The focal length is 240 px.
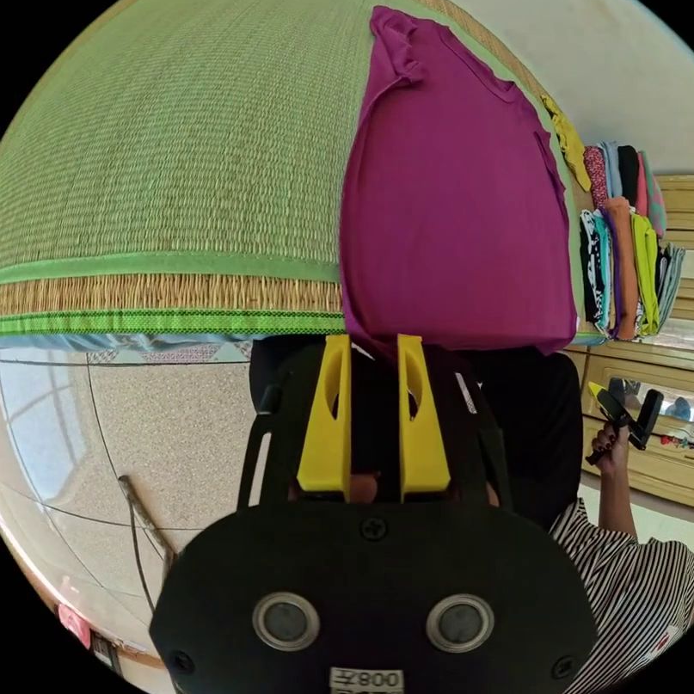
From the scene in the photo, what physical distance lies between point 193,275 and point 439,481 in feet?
0.609

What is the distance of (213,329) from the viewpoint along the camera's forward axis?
0.161m

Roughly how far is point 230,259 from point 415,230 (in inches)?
6.72

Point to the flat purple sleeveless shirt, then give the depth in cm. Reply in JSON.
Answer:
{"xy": [452, 210], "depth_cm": 23.5}

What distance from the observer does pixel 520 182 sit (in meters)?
0.297

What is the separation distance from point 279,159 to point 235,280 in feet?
0.363

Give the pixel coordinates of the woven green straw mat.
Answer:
[156, 124]

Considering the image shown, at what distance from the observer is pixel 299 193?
0.175 m

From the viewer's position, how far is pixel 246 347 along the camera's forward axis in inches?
28.09

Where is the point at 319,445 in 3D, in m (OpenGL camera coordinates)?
(-0.009, -0.031, -0.074)

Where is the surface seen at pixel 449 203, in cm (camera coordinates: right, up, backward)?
(11.2, 16.4, -23.2)

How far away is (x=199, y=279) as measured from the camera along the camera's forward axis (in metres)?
0.153

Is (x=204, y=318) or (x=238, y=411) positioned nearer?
(x=204, y=318)

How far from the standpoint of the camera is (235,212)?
157 mm

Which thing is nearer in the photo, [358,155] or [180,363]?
[358,155]

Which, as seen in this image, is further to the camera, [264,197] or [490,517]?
[264,197]

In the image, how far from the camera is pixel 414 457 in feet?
0.221

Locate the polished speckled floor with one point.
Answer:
(61, 433)

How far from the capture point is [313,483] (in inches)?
2.51

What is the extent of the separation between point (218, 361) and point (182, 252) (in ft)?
2.011
